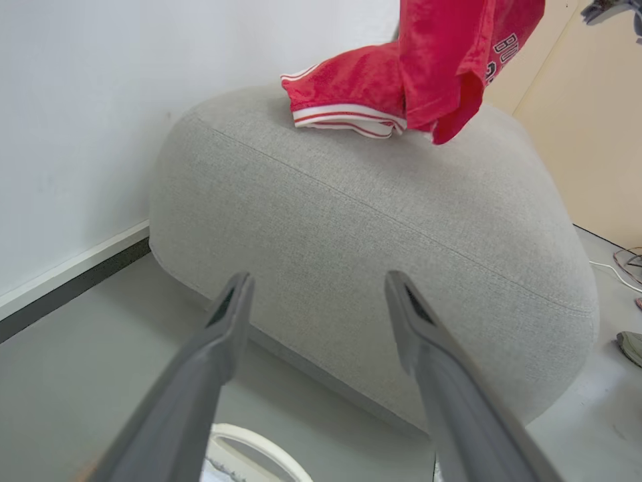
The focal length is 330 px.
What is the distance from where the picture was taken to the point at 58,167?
0.396 meters

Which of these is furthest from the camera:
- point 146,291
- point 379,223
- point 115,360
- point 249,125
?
point 146,291

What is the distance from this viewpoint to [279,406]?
47.7 cm

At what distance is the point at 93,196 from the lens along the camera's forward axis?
463mm

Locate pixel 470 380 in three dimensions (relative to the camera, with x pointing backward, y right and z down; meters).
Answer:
(-0.064, 0.030, 0.028)

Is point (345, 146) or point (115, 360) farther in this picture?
point (115, 360)

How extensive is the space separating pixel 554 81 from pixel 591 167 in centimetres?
39.1

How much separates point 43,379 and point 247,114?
0.434m

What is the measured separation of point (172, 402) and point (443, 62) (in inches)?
14.01

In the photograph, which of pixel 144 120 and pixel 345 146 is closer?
pixel 345 146

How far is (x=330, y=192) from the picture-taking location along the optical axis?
351 millimetres

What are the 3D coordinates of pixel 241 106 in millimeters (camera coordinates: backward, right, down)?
(-406, -98, -166)

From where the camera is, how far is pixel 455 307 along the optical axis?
12.79 inches

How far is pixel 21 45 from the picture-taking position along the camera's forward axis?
0.996ft

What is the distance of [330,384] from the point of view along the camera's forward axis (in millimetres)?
453

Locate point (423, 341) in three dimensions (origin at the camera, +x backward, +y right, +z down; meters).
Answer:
(-0.076, 0.024, 0.024)

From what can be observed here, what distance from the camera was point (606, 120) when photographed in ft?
4.253

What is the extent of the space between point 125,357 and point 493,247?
1.661ft

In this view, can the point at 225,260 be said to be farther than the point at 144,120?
No

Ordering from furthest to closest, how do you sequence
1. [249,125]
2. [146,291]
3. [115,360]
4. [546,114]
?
[546,114]
[146,291]
[115,360]
[249,125]

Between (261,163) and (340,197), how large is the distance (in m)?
0.097

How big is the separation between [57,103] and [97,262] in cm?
25.4

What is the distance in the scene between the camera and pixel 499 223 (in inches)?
13.96
